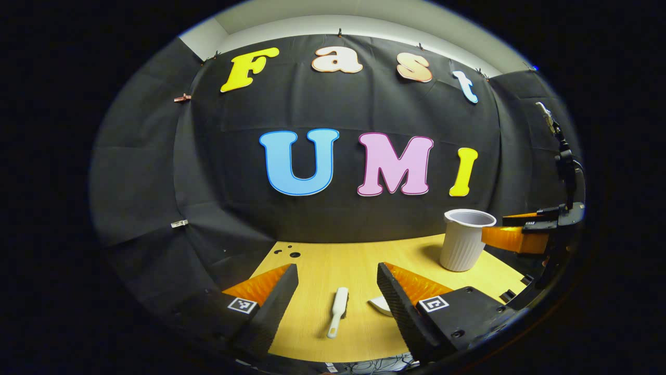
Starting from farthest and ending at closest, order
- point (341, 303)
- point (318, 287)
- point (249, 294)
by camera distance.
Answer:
1. point (318, 287)
2. point (341, 303)
3. point (249, 294)

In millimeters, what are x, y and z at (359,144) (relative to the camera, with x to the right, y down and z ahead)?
(112, -216, 656)

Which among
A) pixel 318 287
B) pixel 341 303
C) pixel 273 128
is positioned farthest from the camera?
pixel 273 128

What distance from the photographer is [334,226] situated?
0.78 m

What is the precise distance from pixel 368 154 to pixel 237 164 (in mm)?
584

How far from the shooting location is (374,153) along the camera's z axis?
0.67 m

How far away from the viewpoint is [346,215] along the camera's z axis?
0.76m

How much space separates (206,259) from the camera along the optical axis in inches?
20.06

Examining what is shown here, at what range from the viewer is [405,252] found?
68.5 cm

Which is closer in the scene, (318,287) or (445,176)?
(318,287)

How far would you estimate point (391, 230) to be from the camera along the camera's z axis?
2.603ft

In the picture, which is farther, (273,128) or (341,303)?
(273,128)

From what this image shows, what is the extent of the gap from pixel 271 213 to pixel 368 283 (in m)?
0.54

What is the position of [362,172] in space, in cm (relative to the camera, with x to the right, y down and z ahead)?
(12.8, -9.0, 69.3)

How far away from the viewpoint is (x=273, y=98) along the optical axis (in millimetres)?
574

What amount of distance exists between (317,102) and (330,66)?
0.729 feet

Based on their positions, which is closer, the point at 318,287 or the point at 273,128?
the point at 318,287

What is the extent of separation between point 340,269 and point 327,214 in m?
0.29

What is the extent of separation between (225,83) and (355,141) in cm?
75.2

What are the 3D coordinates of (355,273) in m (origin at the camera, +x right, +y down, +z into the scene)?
(0.089, 0.365, 0.569)

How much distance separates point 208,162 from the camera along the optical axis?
62.8cm

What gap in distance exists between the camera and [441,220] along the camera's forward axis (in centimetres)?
77.5

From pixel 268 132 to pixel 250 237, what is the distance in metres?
0.57
